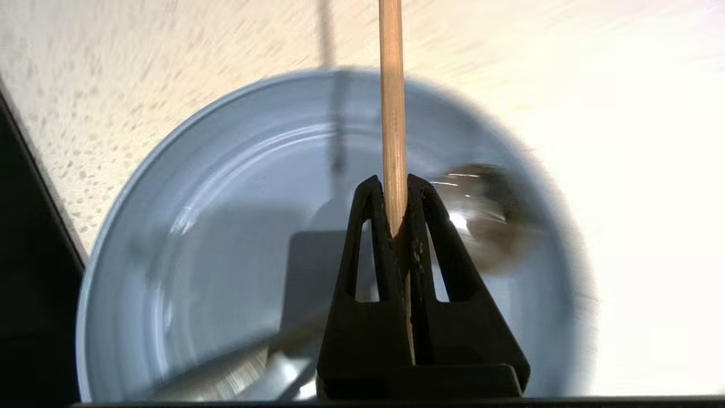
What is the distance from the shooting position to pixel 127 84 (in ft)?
0.631

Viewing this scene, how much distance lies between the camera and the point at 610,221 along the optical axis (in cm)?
18.6

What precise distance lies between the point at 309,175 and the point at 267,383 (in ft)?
0.308

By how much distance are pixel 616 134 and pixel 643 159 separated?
0.019m

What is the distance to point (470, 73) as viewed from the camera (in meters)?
0.199

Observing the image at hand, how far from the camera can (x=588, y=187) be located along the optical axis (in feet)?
0.621

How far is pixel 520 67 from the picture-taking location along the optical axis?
0.200 meters

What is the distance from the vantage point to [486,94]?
0.197m

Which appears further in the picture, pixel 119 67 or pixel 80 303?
pixel 119 67

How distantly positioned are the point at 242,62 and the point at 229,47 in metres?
0.012

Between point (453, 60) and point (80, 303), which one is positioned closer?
point (80, 303)

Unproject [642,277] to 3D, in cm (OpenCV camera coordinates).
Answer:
(14.0, 3.5, 18.1)

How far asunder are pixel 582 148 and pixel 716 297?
95 millimetres

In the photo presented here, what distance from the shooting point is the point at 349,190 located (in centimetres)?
17.8

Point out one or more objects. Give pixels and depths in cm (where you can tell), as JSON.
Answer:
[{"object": "single chopstick", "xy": [392, 102]}, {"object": "grey metal spoon", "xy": [481, 217], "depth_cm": 16.6}, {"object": "plate", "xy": [187, 238]}, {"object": "speckled pale counter", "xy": [114, 68], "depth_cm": 19.4}]

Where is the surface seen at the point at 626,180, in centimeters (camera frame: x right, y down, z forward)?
(13.9, -1.4, 19.0)

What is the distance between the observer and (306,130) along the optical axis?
0.583ft
